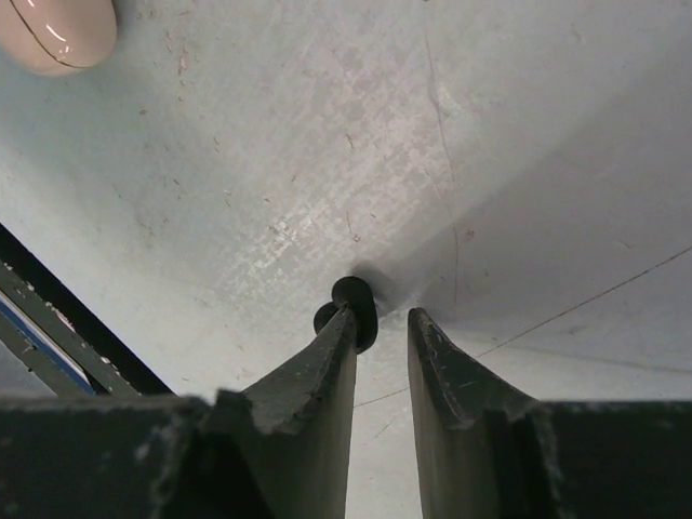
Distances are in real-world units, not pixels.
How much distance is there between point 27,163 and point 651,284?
0.834 feet

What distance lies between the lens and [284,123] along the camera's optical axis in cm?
13.7

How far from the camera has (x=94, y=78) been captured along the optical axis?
16.8 cm

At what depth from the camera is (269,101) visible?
0.444 feet

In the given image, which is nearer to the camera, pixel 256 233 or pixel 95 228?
pixel 256 233

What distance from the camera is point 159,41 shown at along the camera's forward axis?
0.144 m

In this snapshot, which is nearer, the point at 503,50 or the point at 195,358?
the point at 503,50

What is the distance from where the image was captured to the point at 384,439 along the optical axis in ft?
0.653

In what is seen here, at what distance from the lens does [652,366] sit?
117 millimetres

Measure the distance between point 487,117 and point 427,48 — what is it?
2.1 cm

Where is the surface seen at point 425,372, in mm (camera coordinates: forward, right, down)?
(104, 18, 25)

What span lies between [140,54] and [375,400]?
14.8cm

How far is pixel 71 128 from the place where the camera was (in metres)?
0.191

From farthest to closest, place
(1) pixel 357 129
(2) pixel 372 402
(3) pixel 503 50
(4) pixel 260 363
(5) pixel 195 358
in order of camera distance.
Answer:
(5) pixel 195 358 → (4) pixel 260 363 → (2) pixel 372 402 → (1) pixel 357 129 → (3) pixel 503 50

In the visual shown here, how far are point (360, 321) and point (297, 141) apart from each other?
0.059 meters

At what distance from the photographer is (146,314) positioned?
247 mm

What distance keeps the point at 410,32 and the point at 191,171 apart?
0.096 metres

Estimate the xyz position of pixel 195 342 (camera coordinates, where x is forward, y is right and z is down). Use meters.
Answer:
(0.237, -0.074, 0.041)

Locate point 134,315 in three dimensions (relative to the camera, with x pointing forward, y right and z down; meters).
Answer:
(0.255, -0.111, 0.029)

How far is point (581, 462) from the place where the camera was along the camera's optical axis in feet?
0.102

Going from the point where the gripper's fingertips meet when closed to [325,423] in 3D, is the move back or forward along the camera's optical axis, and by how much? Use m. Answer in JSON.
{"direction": "back", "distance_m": 0.055}

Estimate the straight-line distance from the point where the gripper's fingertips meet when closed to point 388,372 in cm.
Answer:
3.5

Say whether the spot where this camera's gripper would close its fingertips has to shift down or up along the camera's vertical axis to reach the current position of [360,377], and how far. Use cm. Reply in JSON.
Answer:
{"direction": "down", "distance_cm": 2.9}

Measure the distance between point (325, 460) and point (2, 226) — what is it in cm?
27.5

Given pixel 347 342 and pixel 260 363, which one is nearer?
pixel 347 342

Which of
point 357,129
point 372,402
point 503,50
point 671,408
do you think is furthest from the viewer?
point 372,402

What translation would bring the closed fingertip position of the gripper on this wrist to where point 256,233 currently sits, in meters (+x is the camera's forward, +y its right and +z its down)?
(0.020, -0.042, -0.028)
